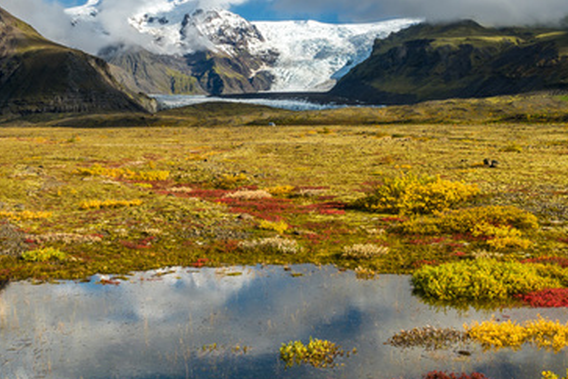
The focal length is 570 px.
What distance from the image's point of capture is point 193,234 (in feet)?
109

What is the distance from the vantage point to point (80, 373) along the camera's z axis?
51.3 feet

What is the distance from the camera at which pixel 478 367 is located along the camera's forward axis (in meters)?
15.4

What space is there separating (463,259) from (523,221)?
856 cm

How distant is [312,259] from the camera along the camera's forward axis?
27940 millimetres

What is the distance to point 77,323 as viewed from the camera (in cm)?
1961

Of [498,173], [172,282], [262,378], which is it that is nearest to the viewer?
[262,378]

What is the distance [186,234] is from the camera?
33221 mm

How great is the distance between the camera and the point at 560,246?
28.2m

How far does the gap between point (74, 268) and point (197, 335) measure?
35.3ft

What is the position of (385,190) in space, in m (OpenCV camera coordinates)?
(7.49, 0.09, 41.22)

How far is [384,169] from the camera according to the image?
204 feet

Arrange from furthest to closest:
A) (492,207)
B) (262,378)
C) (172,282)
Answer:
(492,207), (172,282), (262,378)

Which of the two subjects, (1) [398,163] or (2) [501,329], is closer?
(2) [501,329]

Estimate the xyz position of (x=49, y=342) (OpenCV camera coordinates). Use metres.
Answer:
(-7.19, 4.72, 17.86)

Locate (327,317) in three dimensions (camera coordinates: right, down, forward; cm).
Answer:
(156, 449, 1980)

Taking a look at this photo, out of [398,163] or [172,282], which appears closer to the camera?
[172,282]

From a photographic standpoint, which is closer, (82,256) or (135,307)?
(135,307)

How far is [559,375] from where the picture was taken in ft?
47.5

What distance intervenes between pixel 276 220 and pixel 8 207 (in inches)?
792

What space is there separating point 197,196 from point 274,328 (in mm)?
29582

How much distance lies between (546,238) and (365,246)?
1023 cm

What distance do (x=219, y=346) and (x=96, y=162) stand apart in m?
64.2
